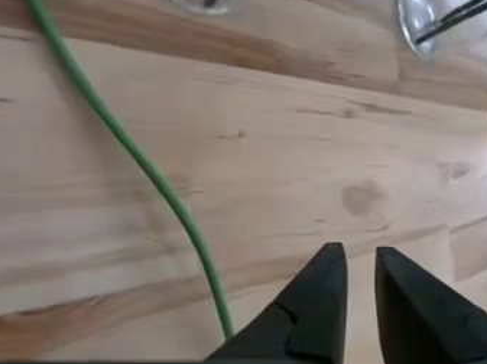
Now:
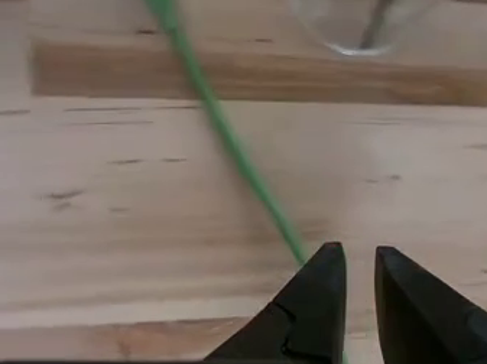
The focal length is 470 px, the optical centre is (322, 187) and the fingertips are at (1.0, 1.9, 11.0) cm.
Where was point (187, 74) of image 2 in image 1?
out of view
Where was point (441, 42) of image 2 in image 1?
[259, 17]
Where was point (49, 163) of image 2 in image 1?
out of view
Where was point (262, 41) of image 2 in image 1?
out of view
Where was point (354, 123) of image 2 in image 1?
[202, 79]
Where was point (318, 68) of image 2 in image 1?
[160, 20]
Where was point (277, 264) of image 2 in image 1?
[141, 227]
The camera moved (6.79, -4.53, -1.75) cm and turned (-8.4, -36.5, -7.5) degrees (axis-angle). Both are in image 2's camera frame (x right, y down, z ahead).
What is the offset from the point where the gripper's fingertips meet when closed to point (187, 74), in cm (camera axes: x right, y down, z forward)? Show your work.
In image 1: out of view, so can't triangulate
Depth by eye ≈ 18.1 cm
Right of the camera = (x - centre x) * depth / focal length = (187 - 322) * 18.1 / 470 = -5.2 cm
Down from the camera = (y - centre y) * depth / focal length = (74 - 187) * 18.1 / 470 = -4.4 cm
Offset = (right, down, depth) - fingertips = (-5.2, -4.4, 18.1) - (1.0, 1.9, 11.0) = (-6.2, -6.3, 7.1) cm
Is that point where the fingertips would close? no
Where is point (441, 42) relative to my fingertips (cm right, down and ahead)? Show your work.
In image 1: (259, 17)
Lens distortion: small
Corrected for the turn = (259, 17) rotated by (8.4, 36.5, 7.5) degrees = (625, -88)
Shift in x = 625 - 441 = 184 px
Pixels from centre = 625 - 322 = 303 px
Depth = (focal length * move right - pixels from centre * move ahead) / shift = (470 * 6.79 - 303 * (-1.75)) / 184 = (3191.3 - (-530.25)) / 184 = 3721.55 / 184 = 20.2 cm
Right of the camera = (x - centre x) * depth / focal length = (441 - 322) * 20.2 / 470 = 5.1 cm
Down from the camera = (y - centre y) * depth / focal length = (42 - 187) * 20.2 / 470 = -6.2 cm
Offset = (right, down, depth) - fingertips = (5.1, -6.2, 20.2) - (1.0, 1.9, 11.0) = (4.1, -8.1, 9.2) cm
Is that point where the fingertips would close? no
